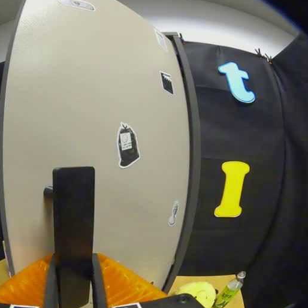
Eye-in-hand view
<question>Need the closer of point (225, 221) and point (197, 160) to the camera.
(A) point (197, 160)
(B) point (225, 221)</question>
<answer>(A)</answer>
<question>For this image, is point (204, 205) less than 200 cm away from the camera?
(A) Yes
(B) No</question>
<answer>(A)</answer>
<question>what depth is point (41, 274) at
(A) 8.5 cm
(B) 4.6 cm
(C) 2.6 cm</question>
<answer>(A)</answer>
